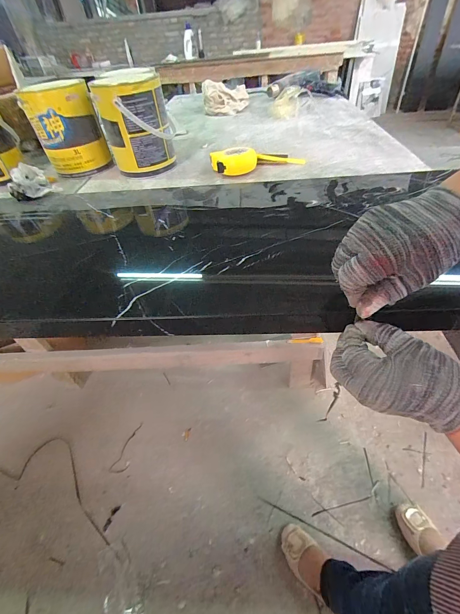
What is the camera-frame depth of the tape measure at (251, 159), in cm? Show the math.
Opposite edges: (219, 174), (302, 159)
True size across the line of sight ≈ 18.5 cm
Size in the image = √((302 − 219)² + (174 − 159)²) = 84 px
Focal length ≈ 270 px
Depth = focal length × true size ÷ size in the image = 270 × 18.5 ÷ 84 = 59.5 cm
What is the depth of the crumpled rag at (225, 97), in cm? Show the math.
Opposite edges: (202, 97), (249, 97)
True size across the line of sight ≈ 17.3 cm
Size in the image = 249 − 202 = 47 px
Depth = focal length × true size ÷ size in the image = 270 × 17.3 ÷ 47 = 99.4 cm
